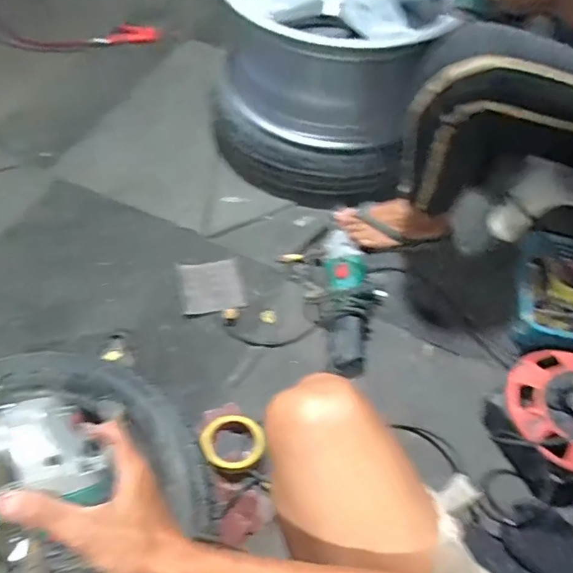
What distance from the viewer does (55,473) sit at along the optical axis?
1.077 feet

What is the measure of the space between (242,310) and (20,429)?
616 millimetres

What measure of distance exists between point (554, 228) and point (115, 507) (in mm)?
940

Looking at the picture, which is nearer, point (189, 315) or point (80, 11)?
point (189, 315)

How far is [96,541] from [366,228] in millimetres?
831

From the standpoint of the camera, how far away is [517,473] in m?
0.766

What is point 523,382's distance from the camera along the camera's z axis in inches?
30.95

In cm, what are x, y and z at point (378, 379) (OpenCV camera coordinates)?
(16.2, 16.7, 86.0)

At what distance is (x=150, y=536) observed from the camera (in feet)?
1.071

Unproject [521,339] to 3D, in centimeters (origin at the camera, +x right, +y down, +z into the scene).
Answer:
(41.3, 9.8, 88.2)

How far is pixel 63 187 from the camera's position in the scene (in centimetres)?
111.4

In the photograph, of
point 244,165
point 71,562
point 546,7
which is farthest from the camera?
point 244,165

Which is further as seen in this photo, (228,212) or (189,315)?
(228,212)

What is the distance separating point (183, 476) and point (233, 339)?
339 millimetres

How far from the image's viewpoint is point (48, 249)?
0.960 m

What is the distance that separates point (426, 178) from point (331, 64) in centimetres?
27.9

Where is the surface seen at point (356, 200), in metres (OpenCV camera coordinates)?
(0.146, -0.177, 1.073)

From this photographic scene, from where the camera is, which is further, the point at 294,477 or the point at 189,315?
the point at 189,315

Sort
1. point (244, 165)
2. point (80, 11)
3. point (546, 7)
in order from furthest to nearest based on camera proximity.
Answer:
1. point (80, 11)
2. point (244, 165)
3. point (546, 7)

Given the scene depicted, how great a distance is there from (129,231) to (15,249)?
22.1cm

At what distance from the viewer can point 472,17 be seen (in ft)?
2.988

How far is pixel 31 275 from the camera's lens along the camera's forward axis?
932 mm

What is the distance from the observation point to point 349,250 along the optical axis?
0.917 m
